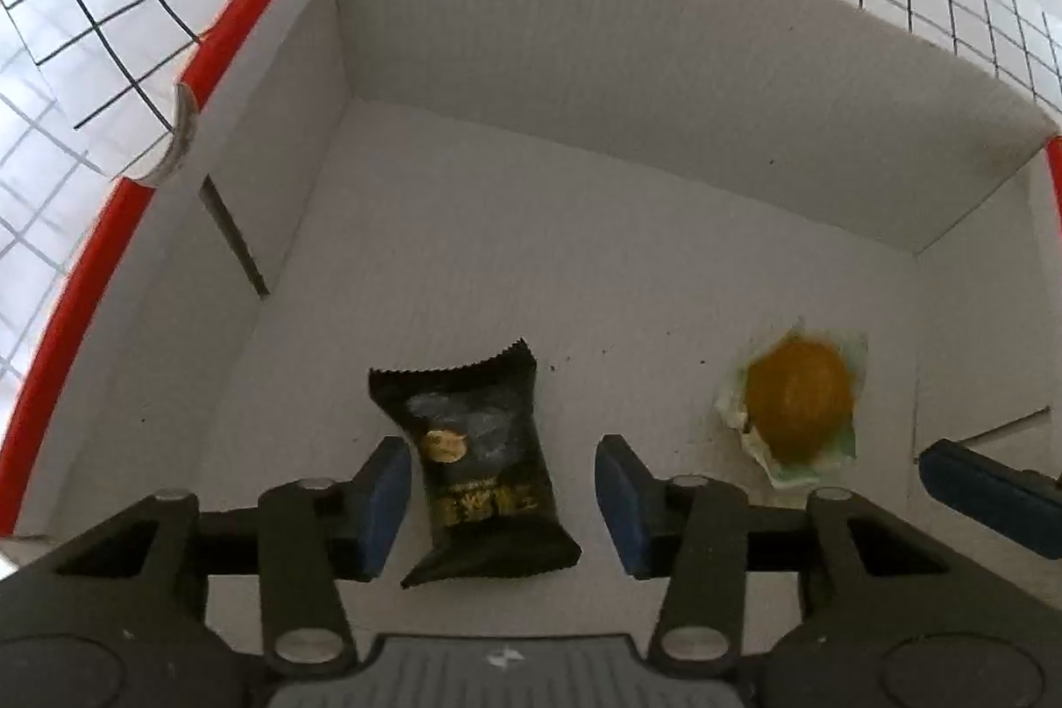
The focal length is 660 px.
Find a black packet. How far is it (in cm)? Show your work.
Position in the image: (480, 465)
Opposite edges: (450, 369), (493, 575)
Span in the image = √((493 - 450)² + (575 - 369)²) = 210 px
Actual span ≈ 6.4 cm
Distance = focal length · actual span / span in the image = 660 · 6.4 / 210 = 20.1 cm
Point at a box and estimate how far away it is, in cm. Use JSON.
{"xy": [596, 2], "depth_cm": 20.3}
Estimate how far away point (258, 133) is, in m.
0.184
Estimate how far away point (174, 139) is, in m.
0.145
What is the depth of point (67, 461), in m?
0.118
